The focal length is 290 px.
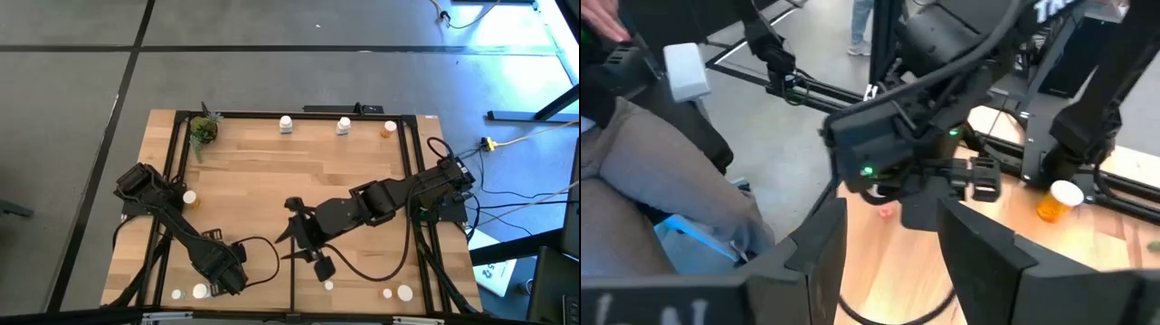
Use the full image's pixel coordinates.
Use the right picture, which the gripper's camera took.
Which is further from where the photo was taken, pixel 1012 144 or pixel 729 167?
pixel 729 167

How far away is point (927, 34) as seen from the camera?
21.0 centimetres

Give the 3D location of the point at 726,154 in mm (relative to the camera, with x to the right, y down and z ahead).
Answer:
(-466, -18, 942)

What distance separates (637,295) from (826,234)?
43 mm

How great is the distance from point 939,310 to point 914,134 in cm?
28.6

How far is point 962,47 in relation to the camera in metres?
0.194

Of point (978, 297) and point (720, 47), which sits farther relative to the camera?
point (720, 47)

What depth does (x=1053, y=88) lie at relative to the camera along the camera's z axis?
230.0cm

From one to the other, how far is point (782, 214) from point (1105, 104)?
4.385 feet

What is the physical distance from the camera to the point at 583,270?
60.2 cm

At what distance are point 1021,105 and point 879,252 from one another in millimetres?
2217

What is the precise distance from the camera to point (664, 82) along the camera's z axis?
1052 mm

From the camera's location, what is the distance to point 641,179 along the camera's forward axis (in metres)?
0.668

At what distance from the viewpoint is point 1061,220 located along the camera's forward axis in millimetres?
504

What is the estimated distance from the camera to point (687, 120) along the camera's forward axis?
94.2 centimetres

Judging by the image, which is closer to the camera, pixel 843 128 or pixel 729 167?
pixel 843 128

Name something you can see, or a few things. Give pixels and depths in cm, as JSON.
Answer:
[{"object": "seated person", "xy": [644, 172], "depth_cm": 66.5}]

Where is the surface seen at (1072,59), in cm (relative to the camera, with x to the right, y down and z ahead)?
(145.8, -72.5, 208.7)
